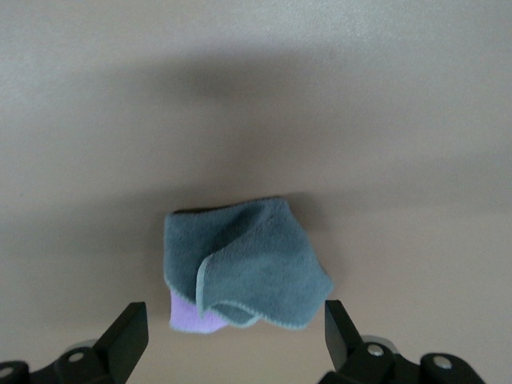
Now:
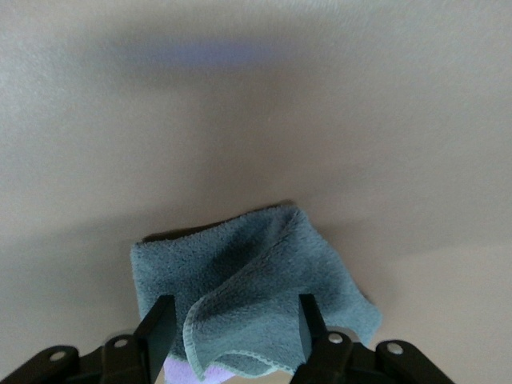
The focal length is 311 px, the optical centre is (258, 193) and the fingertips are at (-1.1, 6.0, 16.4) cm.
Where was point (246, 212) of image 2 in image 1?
[248, 200]
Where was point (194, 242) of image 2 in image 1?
[210, 216]
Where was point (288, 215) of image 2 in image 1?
[276, 204]
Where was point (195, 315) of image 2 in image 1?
[207, 263]
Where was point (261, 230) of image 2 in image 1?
[257, 212]
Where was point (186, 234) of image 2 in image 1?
[206, 211]
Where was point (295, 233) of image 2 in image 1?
[279, 215]
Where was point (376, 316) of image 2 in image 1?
[328, 282]
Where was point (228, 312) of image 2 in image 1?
[230, 264]
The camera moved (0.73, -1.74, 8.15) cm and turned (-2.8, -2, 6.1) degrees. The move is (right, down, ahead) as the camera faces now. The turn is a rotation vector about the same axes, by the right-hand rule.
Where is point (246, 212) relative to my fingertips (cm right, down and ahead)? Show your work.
In image 1: (248, 200)
Lens distortion: small
Corrected for the turn = (248, 200) rotated by (2.8, 2, -6.1) degrees = (259, 185)
Parallax in y = 185 - 212 = -27 px
Pixels from centre = 185 - 193 = -8 px
Depth = (focal length · move down - pixels from centre · move ahead) / parallax = (311 · (-1.74) - (-8) · 8.15) / (-27) = (-541.14 - (-65.2)) / (-27) = -475.94 / (-27) = 17.6 cm
Right of the camera = (x - centre x) · depth / focal length = (246 - 258) · 17.6 / 311 = -0.7 cm
Down from the camera = (y - centre y) · depth / focal length = (212 - 193) · 17.6 / 311 = 1.1 cm
From the fingertips = (right, down, depth) - fingertips = (-0.7, 1.1, 17.6) - (-1.1, 6.0, 16.4) = (0.4, -4.9, 1.2) cm
Would the fingertips close on that exact spot? no
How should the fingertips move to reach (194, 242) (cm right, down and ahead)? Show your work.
In image 1: (210, 216)
Lens distortion: small
Corrected for the turn = (210, 216) rotated by (2.8, 2, -6.1) degrees = (223, 205)
Parallax in y = 205 - 242 = -37 px
Pixels from centre = 205 - 193 = 12 px
Depth = (focal length · move down - pixels from centre · move ahead) / parallax = (311 · (-1.74) - 12 · 8.15) / (-37) = (-541.14 - 97.8) / (-37) = -638.94 / (-37) = 17.3 cm
Right of the camera = (x - centre x) · depth / focal length = (194 - 258) · 17.3 / 311 = -3.6 cm
Down from the camera = (y - centre y) · depth / focal length = (242 - 193) · 17.3 / 311 = 2.7 cm
From the fingertips = (right, down, depth) - fingertips = (-3.6, 2.7, 17.3) - (-1.1, 6.0, 16.4) = (-2.5, -3.3, 0.9) cm
Would the fingertips close on that exact spot? no
